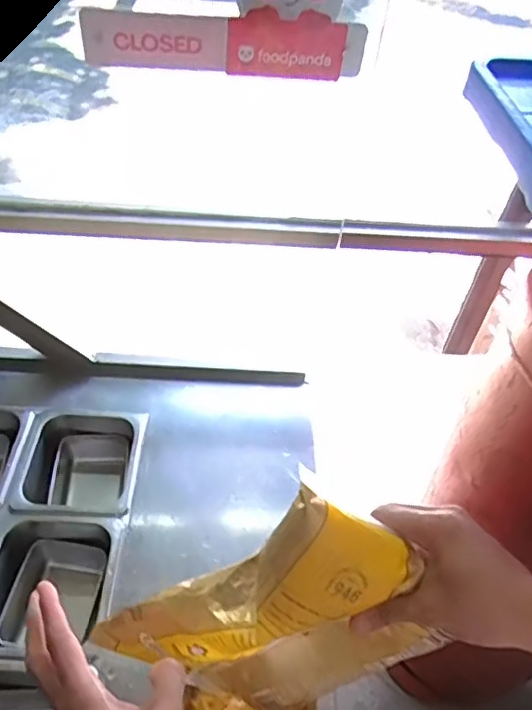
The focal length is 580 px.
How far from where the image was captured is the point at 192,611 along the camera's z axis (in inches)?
17.82

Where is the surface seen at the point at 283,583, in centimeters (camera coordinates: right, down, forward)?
(1.2, 16.0, 41.2)

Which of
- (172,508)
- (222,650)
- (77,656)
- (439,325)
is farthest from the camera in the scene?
(439,325)

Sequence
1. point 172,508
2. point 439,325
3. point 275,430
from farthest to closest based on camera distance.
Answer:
point 439,325 → point 275,430 → point 172,508

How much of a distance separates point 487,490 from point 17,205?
0.81 metres

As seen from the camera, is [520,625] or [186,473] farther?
[186,473]

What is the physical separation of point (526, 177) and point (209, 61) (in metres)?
0.42

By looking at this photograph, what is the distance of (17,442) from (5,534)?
0.486 ft

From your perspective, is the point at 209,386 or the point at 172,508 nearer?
the point at 172,508

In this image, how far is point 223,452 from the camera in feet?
2.79

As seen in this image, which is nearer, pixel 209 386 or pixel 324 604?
pixel 324 604

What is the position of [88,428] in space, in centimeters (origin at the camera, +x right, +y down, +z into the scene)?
(-27.0, 11.1, 88.0)

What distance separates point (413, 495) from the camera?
267.4cm

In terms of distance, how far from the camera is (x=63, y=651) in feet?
1.34

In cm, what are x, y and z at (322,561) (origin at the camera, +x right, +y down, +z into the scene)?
(3.9, 14.3, 41.0)

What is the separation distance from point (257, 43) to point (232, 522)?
622 mm

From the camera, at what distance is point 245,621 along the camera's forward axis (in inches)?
17.17

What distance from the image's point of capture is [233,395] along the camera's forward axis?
95.2 cm

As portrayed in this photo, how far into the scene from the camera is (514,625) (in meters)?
0.41

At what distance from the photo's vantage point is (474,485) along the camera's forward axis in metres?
0.92

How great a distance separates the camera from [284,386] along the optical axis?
96.4 cm

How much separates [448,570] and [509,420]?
445mm

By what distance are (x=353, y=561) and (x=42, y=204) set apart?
2.193 ft
